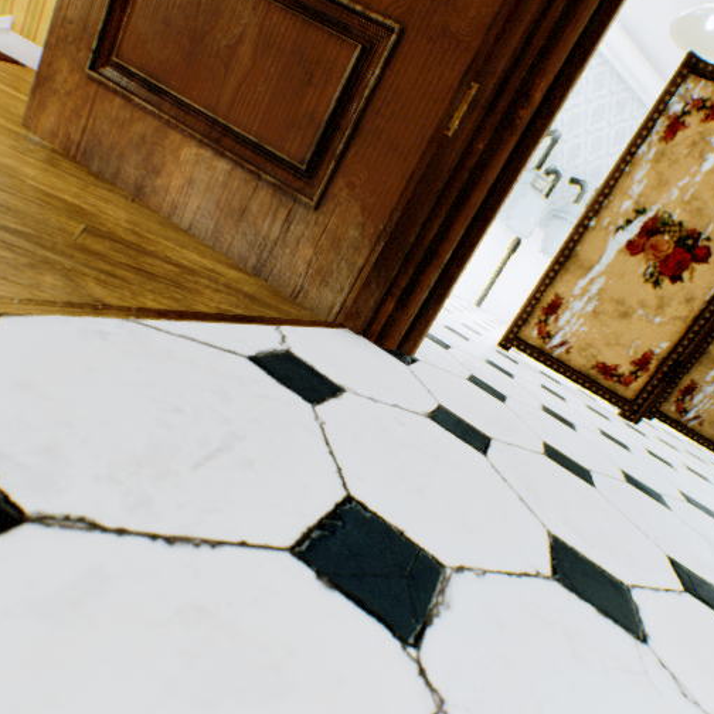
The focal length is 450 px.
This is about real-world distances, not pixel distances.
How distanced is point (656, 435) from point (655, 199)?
1.55 m

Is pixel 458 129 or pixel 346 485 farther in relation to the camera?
pixel 458 129

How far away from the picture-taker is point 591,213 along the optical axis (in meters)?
2.60

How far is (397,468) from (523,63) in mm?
1035

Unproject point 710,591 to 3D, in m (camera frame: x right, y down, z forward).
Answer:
(0.72, 0.48, 0.88)

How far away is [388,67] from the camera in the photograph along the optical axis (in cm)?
113

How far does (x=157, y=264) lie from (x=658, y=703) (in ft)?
3.55

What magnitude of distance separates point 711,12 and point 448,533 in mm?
4179

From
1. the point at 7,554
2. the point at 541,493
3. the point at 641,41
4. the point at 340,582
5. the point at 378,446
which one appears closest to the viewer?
the point at 7,554

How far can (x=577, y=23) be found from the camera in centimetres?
108

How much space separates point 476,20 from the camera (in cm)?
105

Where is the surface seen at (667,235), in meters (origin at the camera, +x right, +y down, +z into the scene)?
(1.84, -0.71, 2.58)

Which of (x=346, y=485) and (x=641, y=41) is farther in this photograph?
(x=641, y=41)

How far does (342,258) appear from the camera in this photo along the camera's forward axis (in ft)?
4.04

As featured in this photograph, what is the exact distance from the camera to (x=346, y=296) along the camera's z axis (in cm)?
124

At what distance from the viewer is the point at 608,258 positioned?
105 inches

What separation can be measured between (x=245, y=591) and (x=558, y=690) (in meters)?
0.33

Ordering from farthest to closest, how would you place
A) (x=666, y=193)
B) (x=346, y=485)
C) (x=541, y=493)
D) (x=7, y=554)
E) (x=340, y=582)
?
(x=666, y=193) > (x=541, y=493) > (x=346, y=485) > (x=340, y=582) > (x=7, y=554)

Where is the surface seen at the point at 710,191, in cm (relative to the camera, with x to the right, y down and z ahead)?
(203, -94, 250)

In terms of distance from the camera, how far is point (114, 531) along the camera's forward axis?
0.36 metres

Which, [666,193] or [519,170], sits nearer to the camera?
[519,170]

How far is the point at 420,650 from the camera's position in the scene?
0.40m

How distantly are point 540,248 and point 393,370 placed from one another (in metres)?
4.99
